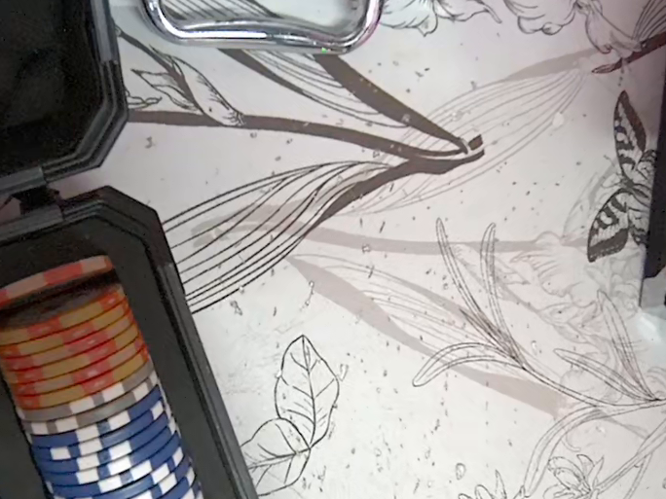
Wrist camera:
Prompt: Camera distance of the spot at x=451, y=155? No need to be exact.
Response: ~32cm

Prompt: Compute the depth of the glossy chrome handle at x=256, y=35 in camera coordinates. No need to be exact.
Response: ~27cm

Prompt: how far apart the glossy chrome handle at x=256, y=35 and the spot at x=560, y=29
No need to be exact.
Response: ~17cm

